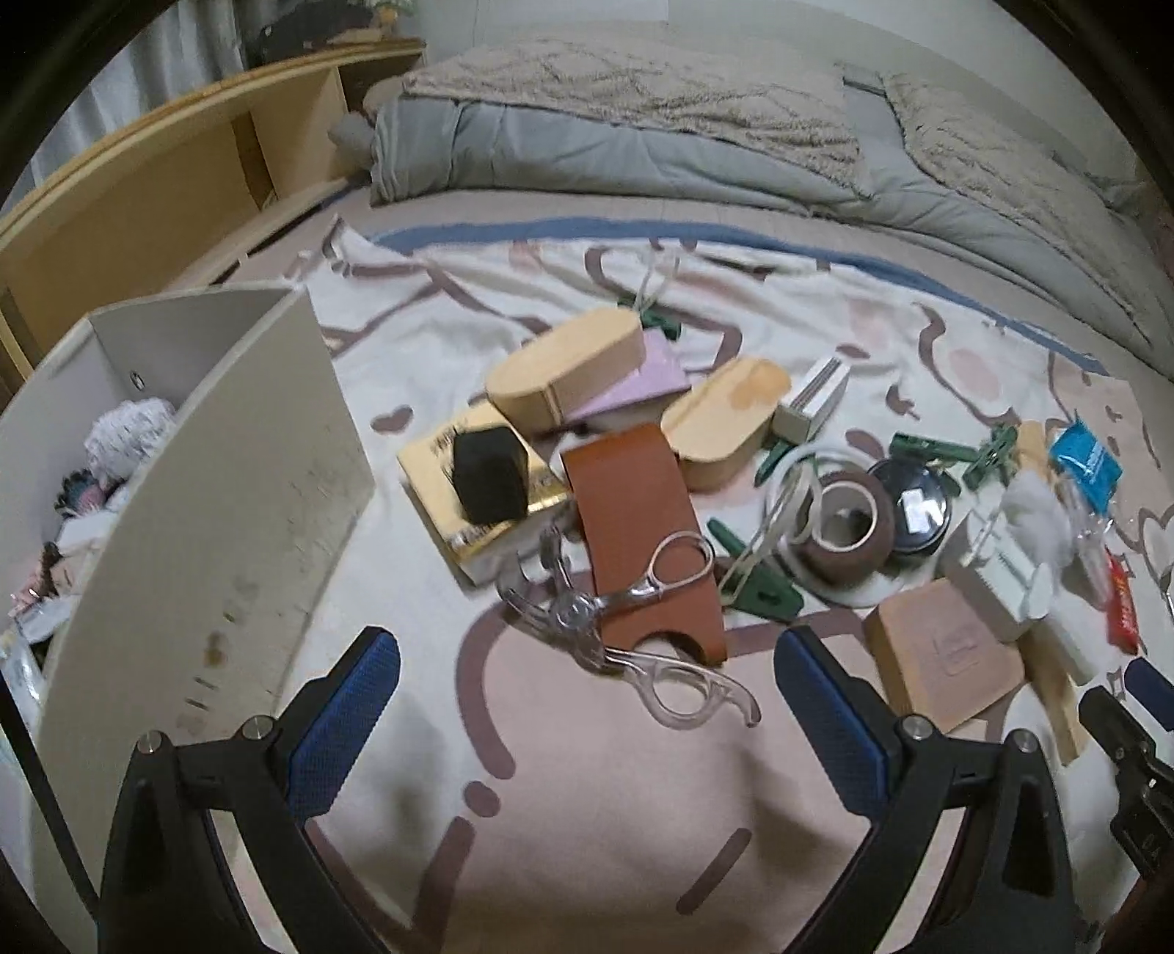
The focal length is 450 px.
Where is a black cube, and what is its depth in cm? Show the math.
Position in the image: (485, 478)
Edge pixels: (482, 429), (497, 524)
Apparent size = √((497 − 482)² + (524 − 429)²) = 96 px
Real size ≈ 3.7 cm
Distance from the camera = focal length × real size ÷ apparent size = 450 × 3.7 ÷ 96 = 17.3 cm
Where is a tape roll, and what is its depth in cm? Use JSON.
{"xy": [844, 521], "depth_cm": 15.5}
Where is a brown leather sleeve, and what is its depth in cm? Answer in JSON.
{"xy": [638, 529], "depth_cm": 17.0}
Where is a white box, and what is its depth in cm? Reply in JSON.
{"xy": [221, 478], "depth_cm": 10.7}
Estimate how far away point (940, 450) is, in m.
0.179
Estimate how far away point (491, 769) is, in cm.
13.3
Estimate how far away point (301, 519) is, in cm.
15.6
